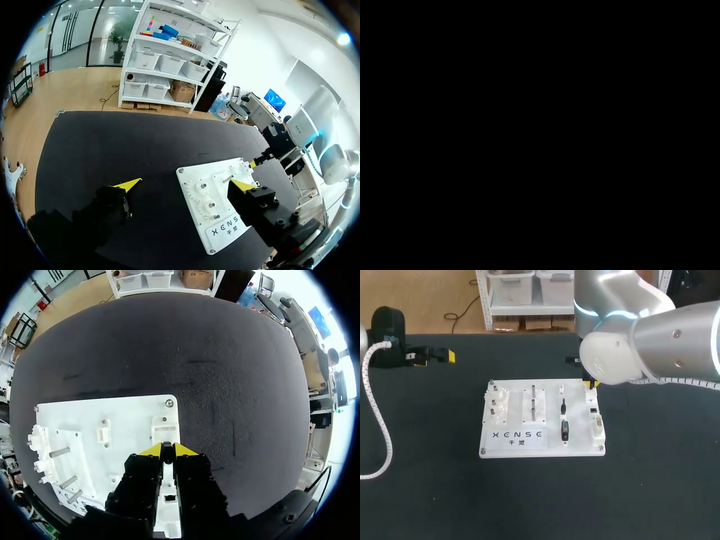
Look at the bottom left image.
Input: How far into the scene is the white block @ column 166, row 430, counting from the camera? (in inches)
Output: 4.7
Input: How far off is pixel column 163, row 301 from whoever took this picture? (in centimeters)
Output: 16.8
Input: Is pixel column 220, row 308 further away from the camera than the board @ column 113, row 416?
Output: yes
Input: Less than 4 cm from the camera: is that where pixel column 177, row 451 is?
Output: no
